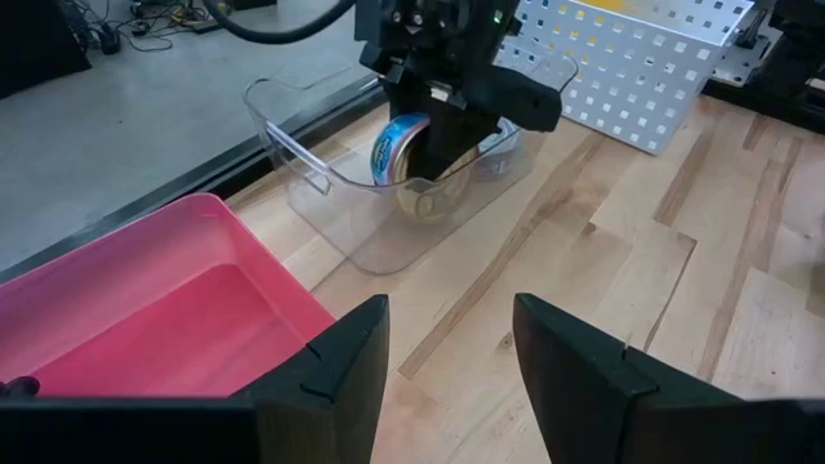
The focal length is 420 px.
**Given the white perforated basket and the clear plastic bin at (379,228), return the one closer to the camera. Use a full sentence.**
Of the white perforated basket and the clear plastic bin at (379,228), the lower depth value goes to the clear plastic bin.

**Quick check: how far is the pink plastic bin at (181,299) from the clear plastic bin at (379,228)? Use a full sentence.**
distance from the pink plastic bin at (181,299) to the clear plastic bin at (379,228) is roughly 16.2 cm

